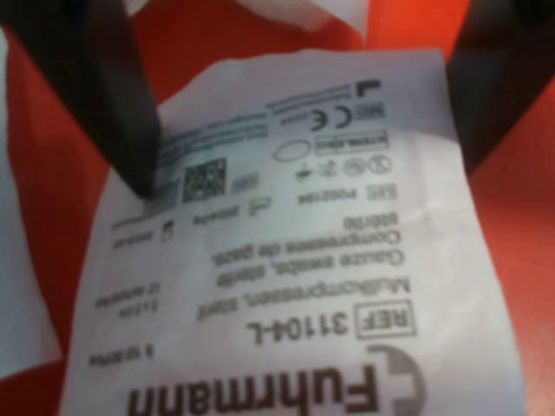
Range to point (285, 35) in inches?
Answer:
5.6
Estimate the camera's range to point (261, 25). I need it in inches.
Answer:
5.7
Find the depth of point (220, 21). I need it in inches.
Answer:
5.7
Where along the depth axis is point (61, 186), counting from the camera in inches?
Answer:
5.0
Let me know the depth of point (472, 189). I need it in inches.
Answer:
4.8
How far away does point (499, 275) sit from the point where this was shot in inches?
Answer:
4.5
